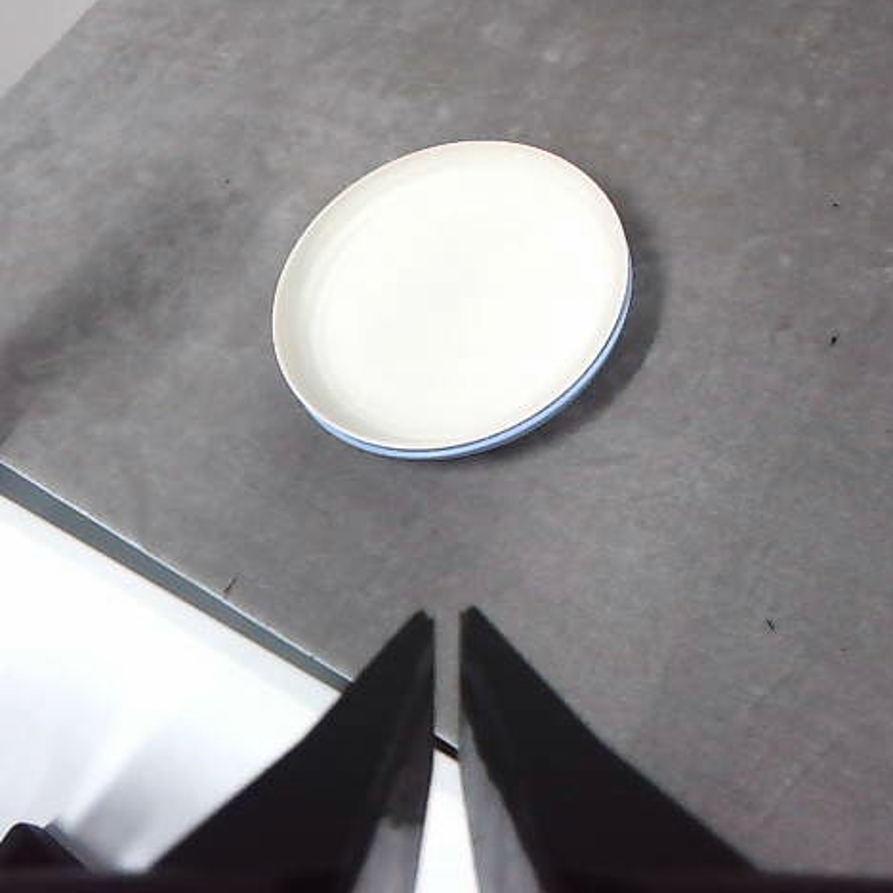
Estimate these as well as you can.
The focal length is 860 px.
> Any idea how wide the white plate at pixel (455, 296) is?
~20.1 centimetres
